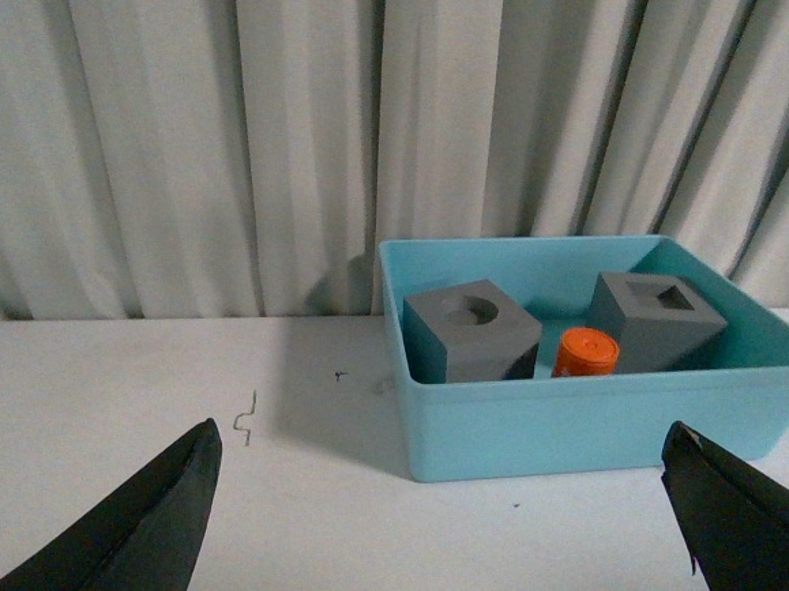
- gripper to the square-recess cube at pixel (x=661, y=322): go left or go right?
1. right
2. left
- 1.
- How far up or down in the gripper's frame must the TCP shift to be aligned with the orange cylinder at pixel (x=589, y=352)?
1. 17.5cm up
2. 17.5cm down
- 2.
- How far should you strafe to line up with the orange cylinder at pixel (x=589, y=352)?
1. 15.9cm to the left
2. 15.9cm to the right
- 2.
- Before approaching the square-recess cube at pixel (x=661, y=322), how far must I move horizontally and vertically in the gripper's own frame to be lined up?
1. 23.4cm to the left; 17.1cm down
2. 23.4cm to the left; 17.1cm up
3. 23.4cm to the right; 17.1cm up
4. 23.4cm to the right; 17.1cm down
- 4.
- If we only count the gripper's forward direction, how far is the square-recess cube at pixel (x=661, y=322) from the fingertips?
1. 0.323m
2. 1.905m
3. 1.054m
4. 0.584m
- 1.
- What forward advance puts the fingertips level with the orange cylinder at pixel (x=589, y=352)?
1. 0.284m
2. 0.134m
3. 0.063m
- 1.
